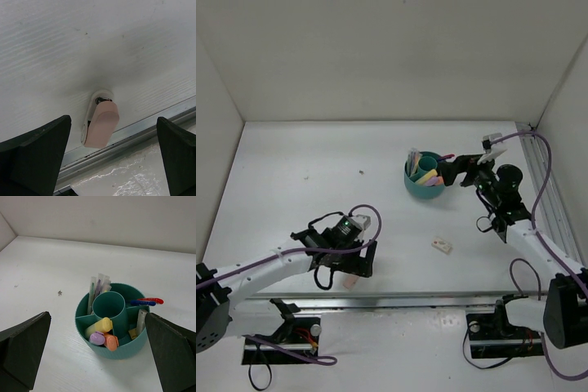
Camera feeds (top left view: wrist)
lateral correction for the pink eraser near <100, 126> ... left
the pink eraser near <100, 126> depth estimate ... 152mm
